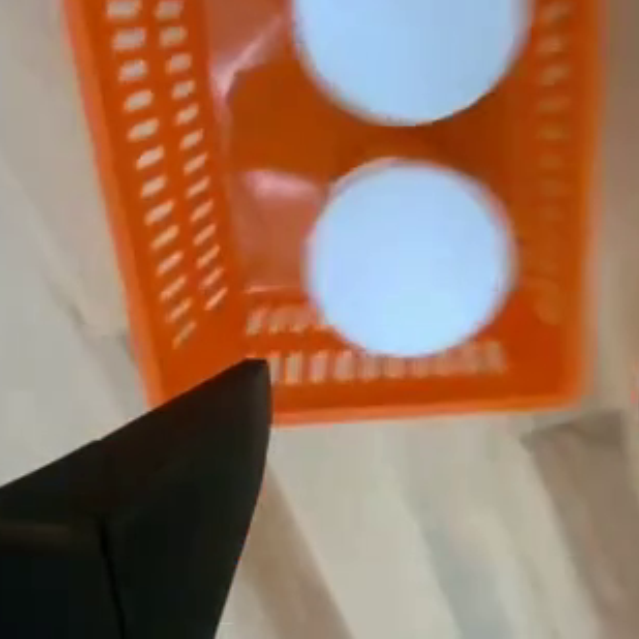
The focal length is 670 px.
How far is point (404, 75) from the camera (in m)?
0.134
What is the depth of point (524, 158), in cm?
18.0
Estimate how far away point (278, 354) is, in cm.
19.4
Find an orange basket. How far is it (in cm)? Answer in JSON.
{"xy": [226, 143], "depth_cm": 20.3}
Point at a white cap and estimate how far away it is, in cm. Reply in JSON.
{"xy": [410, 242], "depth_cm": 14.5}
